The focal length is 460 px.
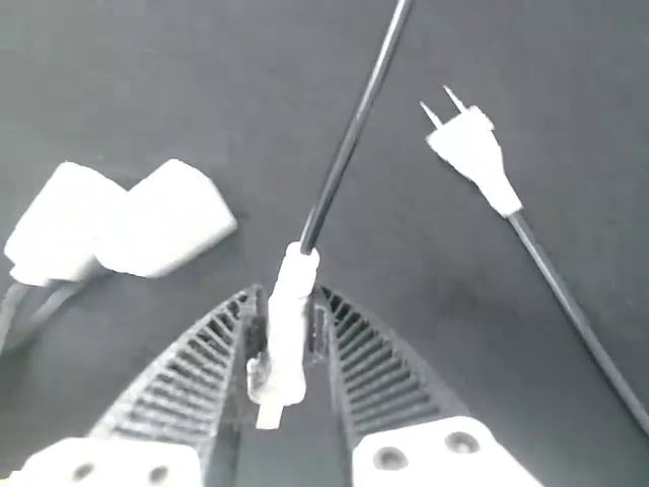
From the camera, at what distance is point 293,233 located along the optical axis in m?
0.21

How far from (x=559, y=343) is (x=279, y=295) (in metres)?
0.12

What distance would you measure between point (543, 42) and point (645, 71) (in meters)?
0.05

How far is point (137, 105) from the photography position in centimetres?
24.4

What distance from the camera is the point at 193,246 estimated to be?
0.20 meters

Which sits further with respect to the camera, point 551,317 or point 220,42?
point 220,42

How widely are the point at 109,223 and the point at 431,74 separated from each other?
16.4 centimetres

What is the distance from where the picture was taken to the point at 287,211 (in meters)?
0.21

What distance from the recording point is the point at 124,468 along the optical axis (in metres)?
0.07

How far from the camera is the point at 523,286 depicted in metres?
0.19

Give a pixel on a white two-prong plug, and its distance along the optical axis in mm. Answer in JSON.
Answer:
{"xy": [279, 340], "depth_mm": 126}

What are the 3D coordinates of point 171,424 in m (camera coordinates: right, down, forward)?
(-0.026, 0.033, 0.081)

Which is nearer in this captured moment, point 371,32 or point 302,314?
point 302,314

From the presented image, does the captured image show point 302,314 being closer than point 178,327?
Yes

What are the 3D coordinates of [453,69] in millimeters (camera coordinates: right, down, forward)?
(64, -79, 219)

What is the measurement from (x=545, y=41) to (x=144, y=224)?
20.1cm

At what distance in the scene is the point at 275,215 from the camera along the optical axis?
21.6cm

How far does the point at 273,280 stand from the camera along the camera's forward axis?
208mm
